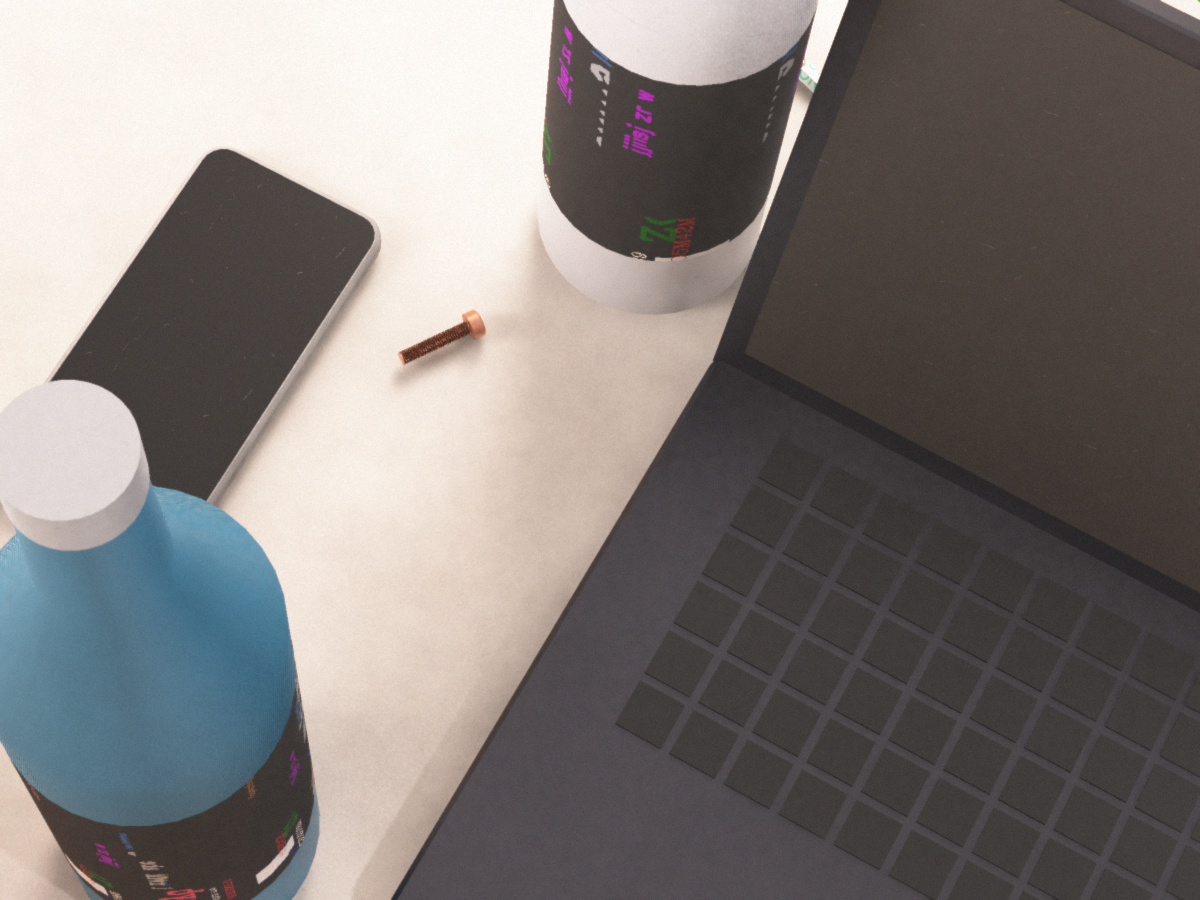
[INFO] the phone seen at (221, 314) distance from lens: 83.7cm
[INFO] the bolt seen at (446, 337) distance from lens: 84.1cm
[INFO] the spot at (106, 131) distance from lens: 87.0cm
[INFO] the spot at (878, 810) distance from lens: 78.3cm
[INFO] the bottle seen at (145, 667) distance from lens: 56.8cm
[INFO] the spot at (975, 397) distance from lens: 79.5cm
